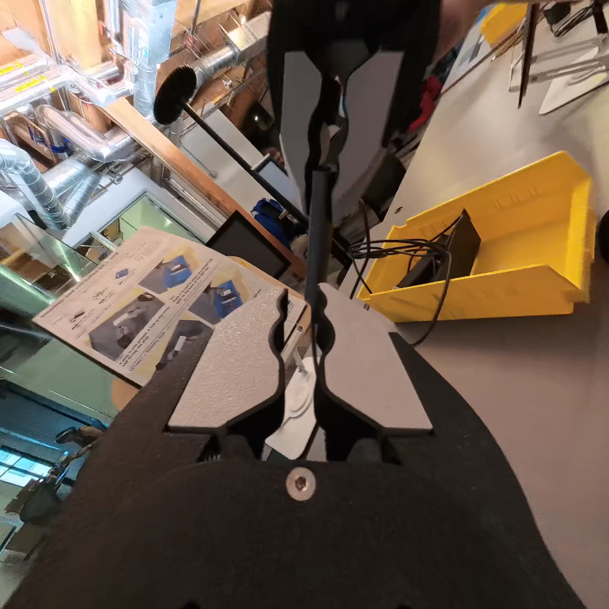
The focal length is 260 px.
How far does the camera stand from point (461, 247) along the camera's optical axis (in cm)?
44.1

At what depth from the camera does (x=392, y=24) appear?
0.13m

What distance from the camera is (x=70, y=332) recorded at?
0.45 metres

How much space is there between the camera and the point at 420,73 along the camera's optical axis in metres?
0.13

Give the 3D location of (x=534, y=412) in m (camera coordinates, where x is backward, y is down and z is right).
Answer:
(-0.276, 0.116, 0.249)

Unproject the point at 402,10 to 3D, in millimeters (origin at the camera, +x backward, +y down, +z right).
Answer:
(-123, -142, 47)

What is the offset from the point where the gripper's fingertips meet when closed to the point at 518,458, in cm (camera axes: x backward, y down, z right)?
(-11.9, 16.7, 22.1)

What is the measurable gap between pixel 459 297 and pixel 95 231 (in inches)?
169.18

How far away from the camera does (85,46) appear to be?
214.0 cm

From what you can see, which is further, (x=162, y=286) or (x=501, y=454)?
(x=162, y=286)

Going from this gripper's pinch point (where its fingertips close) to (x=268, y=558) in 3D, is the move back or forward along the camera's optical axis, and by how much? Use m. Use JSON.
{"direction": "back", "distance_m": 0.104}

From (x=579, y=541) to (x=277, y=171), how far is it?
3.937ft

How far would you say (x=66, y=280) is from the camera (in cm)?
476.0

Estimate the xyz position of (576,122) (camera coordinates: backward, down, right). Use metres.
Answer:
(-0.513, -0.365, 0.545)

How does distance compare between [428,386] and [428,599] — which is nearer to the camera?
[428,599]

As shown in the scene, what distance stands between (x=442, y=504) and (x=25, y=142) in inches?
185.99

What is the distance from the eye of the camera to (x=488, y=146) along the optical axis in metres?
0.75

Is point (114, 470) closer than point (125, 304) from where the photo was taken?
Yes

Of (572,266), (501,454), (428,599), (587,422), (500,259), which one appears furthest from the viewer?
(500,259)

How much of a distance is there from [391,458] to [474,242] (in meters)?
0.53

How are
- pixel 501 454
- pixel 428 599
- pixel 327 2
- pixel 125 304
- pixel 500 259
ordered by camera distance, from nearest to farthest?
pixel 428 599 < pixel 501 454 < pixel 327 2 < pixel 500 259 < pixel 125 304

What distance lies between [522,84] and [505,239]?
1.263 ft

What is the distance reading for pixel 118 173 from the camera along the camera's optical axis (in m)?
3.46

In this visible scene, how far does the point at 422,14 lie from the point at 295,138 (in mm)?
82

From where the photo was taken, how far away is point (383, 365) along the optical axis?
0.264 ft

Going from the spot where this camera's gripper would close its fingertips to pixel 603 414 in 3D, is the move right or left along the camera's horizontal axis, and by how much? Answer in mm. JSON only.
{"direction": "right", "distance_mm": 280}

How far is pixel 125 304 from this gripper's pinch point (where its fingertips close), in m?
0.47
